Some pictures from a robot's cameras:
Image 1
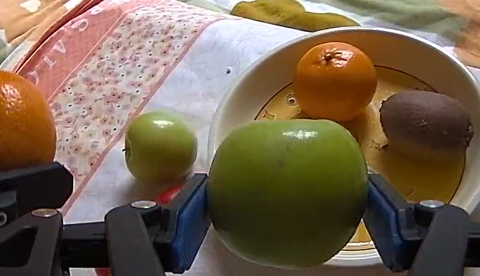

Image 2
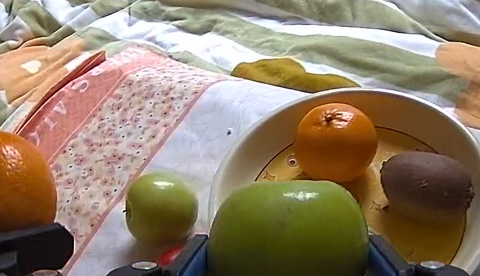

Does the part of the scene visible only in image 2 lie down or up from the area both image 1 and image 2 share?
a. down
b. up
b
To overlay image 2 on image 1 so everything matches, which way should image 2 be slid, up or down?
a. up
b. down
a
